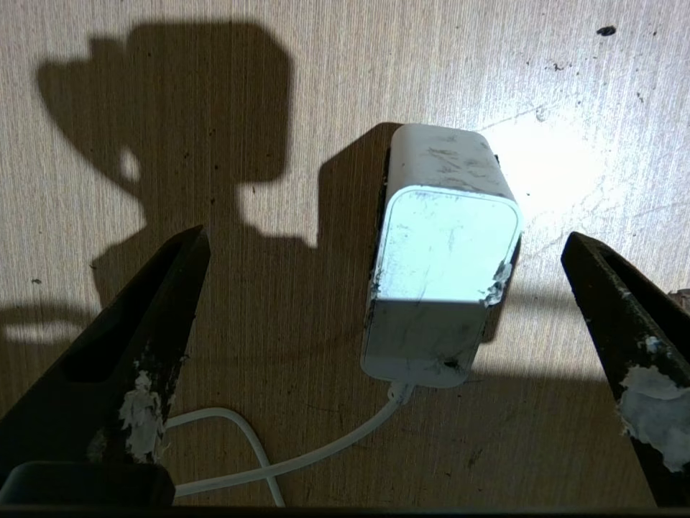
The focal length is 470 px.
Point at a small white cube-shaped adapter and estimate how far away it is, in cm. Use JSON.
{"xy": [453, 218], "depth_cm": 10.6}
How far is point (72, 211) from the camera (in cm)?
16.8
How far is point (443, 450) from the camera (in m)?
0.197
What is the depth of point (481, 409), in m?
0.192
